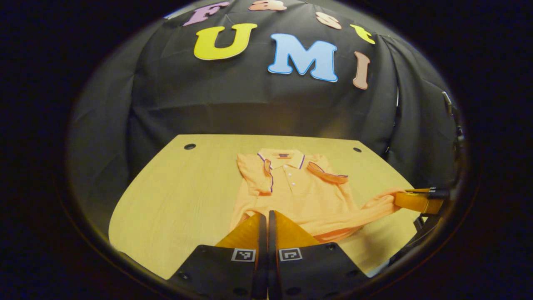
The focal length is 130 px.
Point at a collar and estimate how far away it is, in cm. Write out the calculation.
Position in the image: (267, 153)
Edge pixels: (261, 158), (303, 159)
Apparent span = √((303 - 261)² + (159 - 158)²) = 42 px
Physical span ≈ 16.4 cm
Distance from the camera = focal length · physical span / apparent span = 130 · 16.4 / 42 = 50.8 cm
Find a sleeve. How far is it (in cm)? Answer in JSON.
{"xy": [256, 174], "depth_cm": 39.2}
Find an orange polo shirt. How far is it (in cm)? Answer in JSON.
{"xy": [293, 186], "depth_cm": 37.4}
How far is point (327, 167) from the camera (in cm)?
46.8
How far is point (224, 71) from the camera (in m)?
0.551
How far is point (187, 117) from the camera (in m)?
0.646
